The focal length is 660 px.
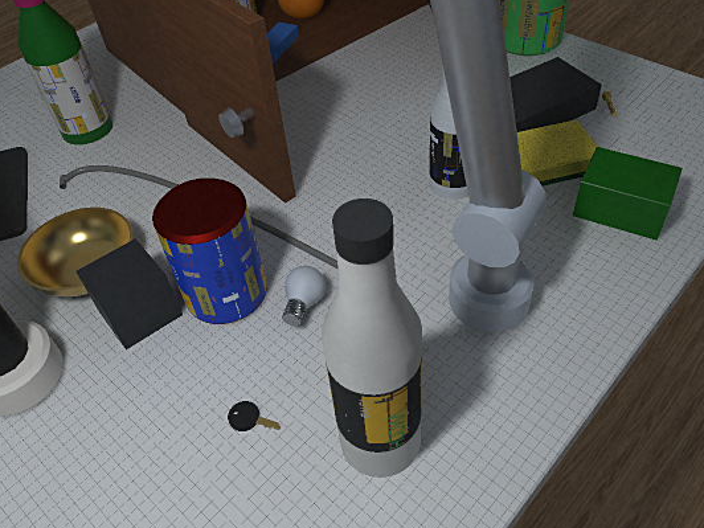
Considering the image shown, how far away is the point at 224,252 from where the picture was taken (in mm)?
514

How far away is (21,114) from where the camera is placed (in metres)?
0.815

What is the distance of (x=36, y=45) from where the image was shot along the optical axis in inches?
26.50

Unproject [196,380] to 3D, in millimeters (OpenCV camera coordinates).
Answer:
(-127, 95, 544)

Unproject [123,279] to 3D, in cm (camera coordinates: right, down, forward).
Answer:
(-18.8, 1.3, 54.7)

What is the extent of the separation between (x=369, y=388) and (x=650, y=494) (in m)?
1.038

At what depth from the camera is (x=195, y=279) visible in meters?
0.531

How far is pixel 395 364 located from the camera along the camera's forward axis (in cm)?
37.6

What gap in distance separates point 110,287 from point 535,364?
13.72 inches

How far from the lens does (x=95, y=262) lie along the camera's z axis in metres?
0.562

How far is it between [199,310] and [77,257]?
0.526ft

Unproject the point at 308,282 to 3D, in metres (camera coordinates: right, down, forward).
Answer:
(-0.036, 0.016, 0.562)

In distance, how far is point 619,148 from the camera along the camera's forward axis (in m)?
0.696

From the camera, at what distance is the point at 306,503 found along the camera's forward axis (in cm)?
47.0

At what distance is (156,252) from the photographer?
25.31 inches
